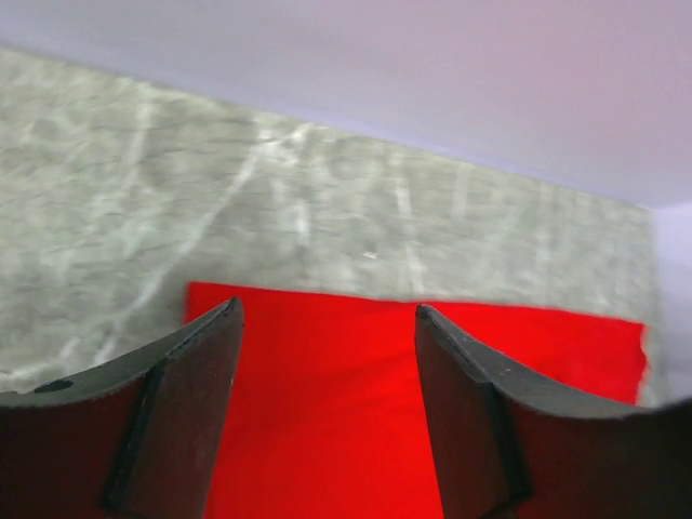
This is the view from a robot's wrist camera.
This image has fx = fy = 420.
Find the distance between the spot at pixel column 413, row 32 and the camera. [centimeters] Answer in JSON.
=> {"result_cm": 21.3}
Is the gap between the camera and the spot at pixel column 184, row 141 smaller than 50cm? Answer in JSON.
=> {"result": true}
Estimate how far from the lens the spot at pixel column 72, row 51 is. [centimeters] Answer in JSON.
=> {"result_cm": 21.6}
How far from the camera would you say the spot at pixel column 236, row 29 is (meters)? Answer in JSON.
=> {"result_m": 0.208}
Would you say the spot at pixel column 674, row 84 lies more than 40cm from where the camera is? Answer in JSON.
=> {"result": false}
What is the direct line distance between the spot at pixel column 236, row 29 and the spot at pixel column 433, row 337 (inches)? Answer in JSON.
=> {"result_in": 7.1}
